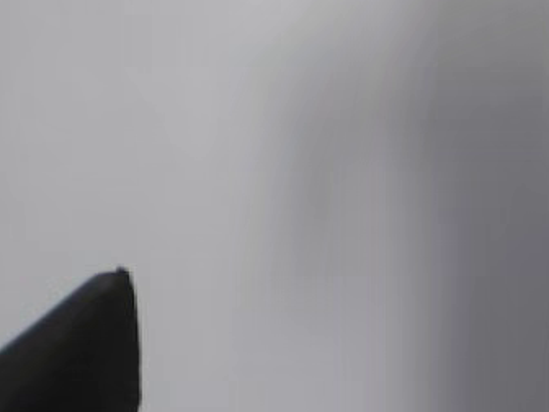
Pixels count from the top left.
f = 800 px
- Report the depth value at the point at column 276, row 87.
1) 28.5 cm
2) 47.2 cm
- 1
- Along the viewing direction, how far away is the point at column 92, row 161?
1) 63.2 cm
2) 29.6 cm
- 2
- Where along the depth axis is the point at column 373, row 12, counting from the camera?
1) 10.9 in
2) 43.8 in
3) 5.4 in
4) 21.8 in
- 1
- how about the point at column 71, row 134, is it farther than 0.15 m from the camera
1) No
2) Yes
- 2
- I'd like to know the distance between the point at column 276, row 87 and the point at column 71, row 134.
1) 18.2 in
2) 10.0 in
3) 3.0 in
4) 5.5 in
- 3
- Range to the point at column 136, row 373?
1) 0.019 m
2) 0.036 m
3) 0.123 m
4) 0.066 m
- 3
